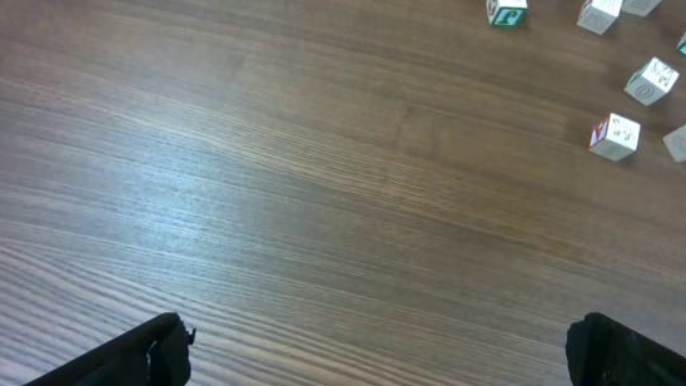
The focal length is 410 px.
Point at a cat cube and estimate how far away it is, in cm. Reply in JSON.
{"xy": [507, 6], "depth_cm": 41.3}
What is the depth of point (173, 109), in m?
0.367
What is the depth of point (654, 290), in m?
0.363
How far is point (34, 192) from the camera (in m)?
0.329
